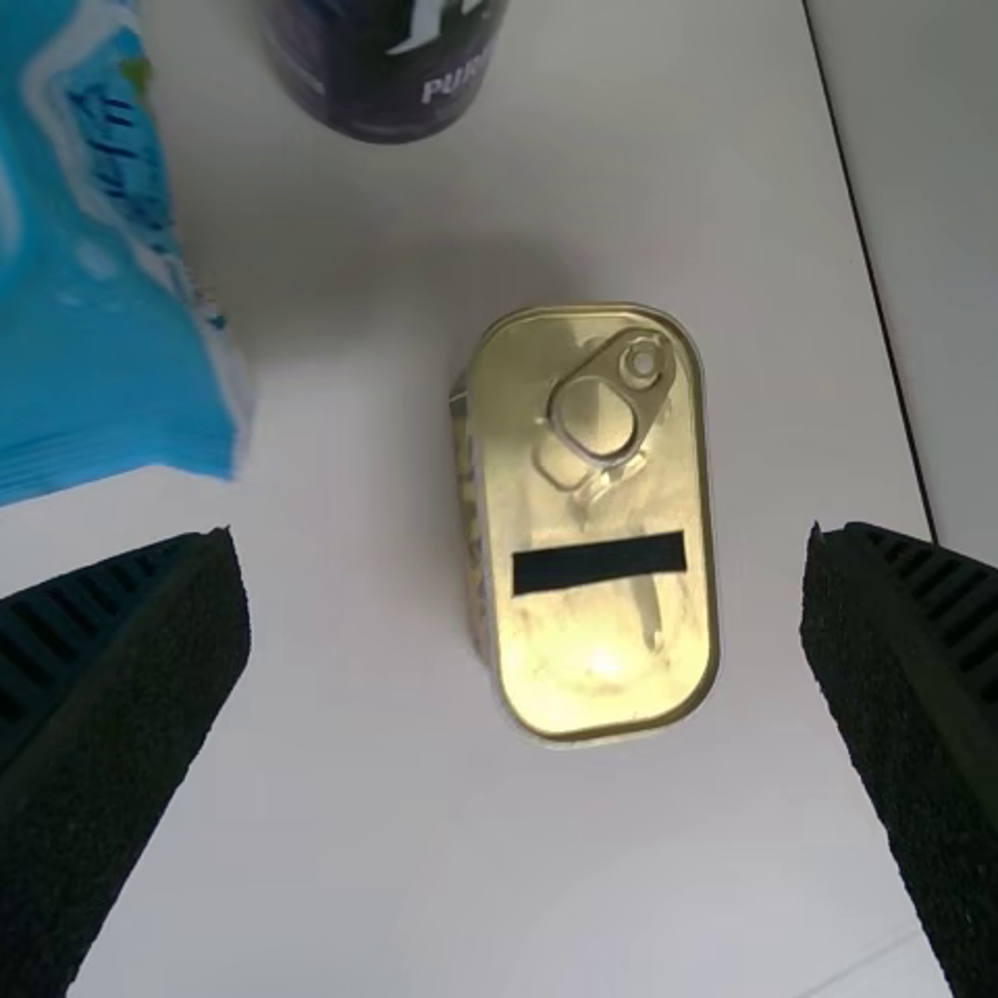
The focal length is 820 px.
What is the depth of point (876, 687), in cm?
9.0
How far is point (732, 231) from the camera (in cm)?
23.8
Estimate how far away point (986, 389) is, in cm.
23.1
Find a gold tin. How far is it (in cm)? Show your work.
Position in the image: (601, 641)
Edge pixels: (569, 306), (600, 739)
Apparent size = √((600 - 569)² + (739 - 306)²) = 434 px
Actual size ≈ 8.7 cm
Distance from the camera = focal length · actual size / apparent size = 820 · 8.7 / 434 = 16.4 cm
